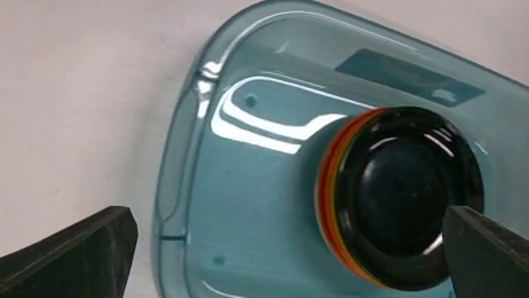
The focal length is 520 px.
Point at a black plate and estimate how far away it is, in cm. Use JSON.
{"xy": [408, 166], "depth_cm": 43.1}
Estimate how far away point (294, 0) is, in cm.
34.9
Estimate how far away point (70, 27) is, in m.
0.363
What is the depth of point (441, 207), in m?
0.447
